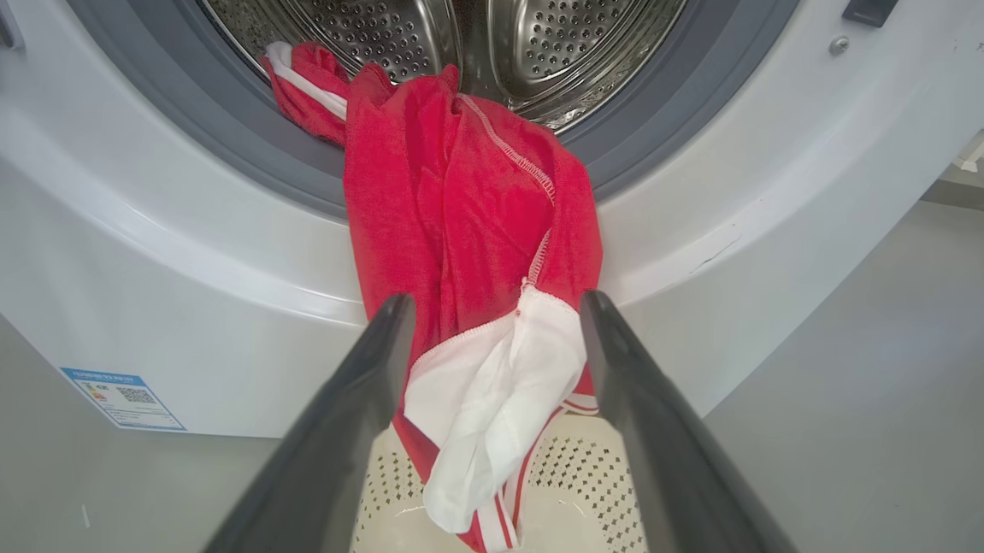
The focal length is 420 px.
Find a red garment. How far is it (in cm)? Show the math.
Position in the image: (456, 212)
Opposite edges: (349, 215), (549, 130)
Apparent size = sqrt((549 - 349)^2 + (215 - 130)^2) = 217 px
True size: about 12.4 cm
Distance = focal length * true size / apparent size = 420 * 12.4 / 217 = 24.0 cm
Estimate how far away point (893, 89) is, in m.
0.20
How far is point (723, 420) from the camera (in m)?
0.56
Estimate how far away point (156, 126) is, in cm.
21.0
